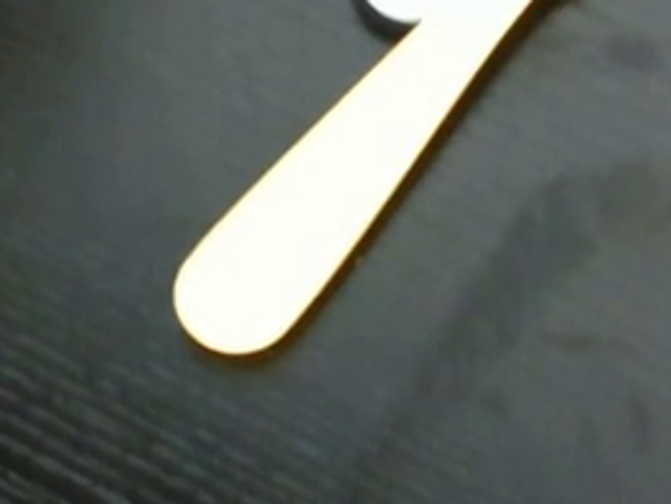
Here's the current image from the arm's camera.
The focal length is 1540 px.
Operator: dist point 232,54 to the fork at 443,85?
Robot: 0.043 metres
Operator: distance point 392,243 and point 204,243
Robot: 0.036 metres
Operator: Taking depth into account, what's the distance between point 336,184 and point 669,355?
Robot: 0.069 metres
